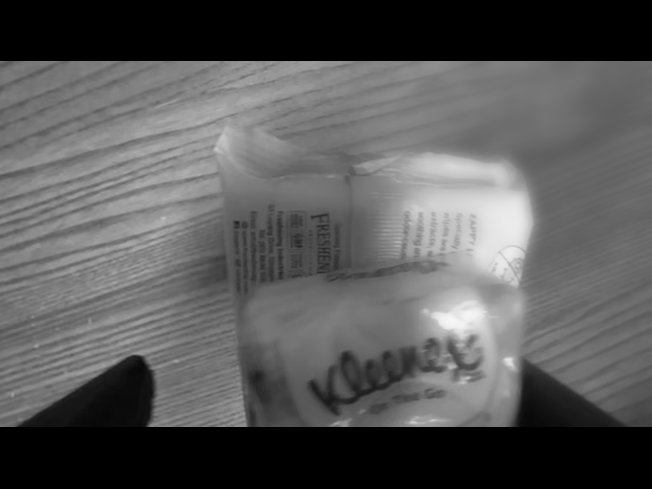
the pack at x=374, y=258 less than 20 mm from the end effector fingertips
no
